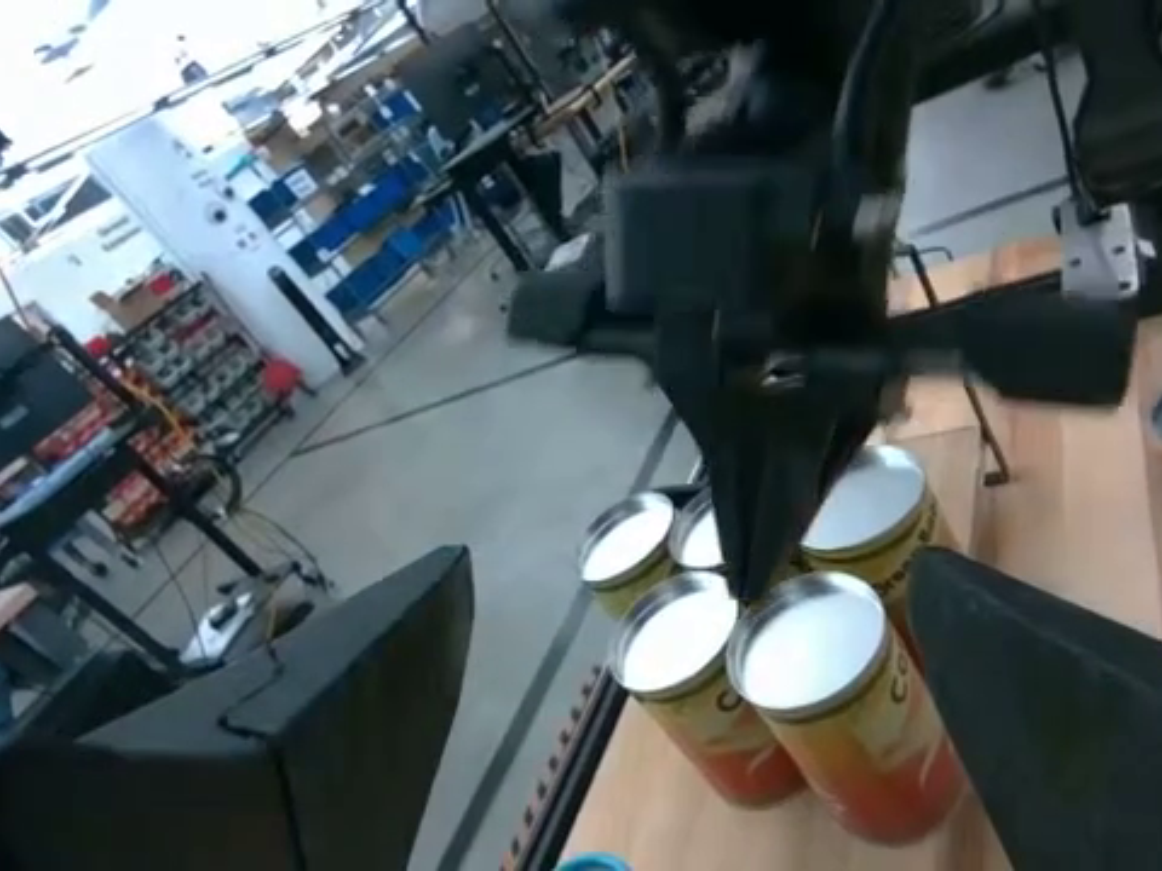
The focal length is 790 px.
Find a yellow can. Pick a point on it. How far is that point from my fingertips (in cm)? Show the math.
Where the fingertips would meet: pixel (694, 580), depth ≈ 11.0 cm
Yellow can: pixel (623, 557), depth ≈ 42.6 cm
Forward = object depth - fingertip depth = 42.6 - 11.0 = 31.6 cm
Right of the fingertips ≈ -0.9 cm
Down from the fingertips ≈ 4.3 cm
Total distance = √(forward² + right² + down²) = √(31.6² + (-0.9)² + 4.3²) = 31.9 cm
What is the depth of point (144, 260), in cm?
481.1
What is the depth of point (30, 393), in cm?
279.7
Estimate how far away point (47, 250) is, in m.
4.453
